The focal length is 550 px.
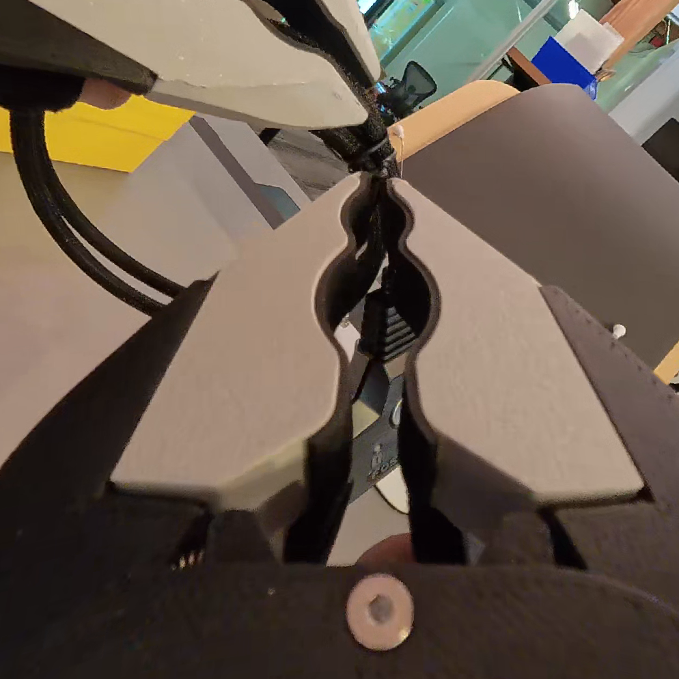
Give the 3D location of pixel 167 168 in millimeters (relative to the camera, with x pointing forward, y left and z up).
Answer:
(591, 185, 197)

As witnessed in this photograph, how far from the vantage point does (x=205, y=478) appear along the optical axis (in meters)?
0.070

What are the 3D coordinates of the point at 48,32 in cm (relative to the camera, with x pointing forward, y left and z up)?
(9.5, 5.2, 5.7)

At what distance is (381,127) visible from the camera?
0.476ft

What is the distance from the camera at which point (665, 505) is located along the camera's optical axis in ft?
0.213

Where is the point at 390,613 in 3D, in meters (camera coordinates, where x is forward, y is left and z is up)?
(0.058, -0.005, -0.024)

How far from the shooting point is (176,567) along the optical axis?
0.064 meters

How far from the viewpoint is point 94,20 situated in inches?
3.82

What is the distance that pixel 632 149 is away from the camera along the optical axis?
2.069 ft

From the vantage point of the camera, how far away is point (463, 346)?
8.4 cm

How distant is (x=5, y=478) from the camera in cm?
7.2

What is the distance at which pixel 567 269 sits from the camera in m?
0.488
